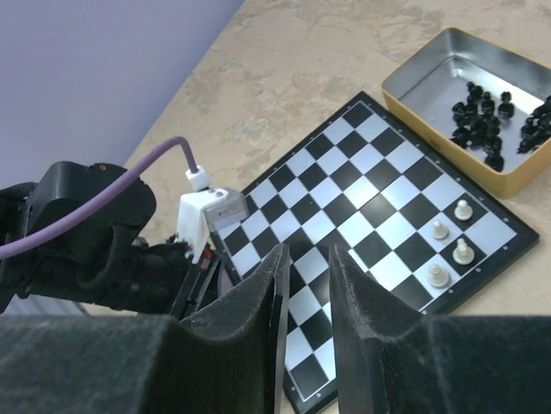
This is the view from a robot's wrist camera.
[request] Is the spot at pixel (424, 116) nearer than 22 cm to the camera or not? True or false?
[reply] False
[request] How far is the spot at pixel (219, 128) from where the picture was taken?
[reply] 63.0 cm
[request] Tell me the distance from the camera to the spot at pixel (266, 40).
[reply] 67.7 cm
[request] The spot at pixel (201, 141) is how far from the camera?
[reply] 63.8 cm
[request] What is the depth separation between the spot at pixel (337, 277) and the spot at pixel (371, 22), the farther of the two?
[reply] 45.1 cm
[request] Tell me how far it is between the spot at pixel (371, 22) and the spot at pixel (201, 141).
[reply] 32.8 cm
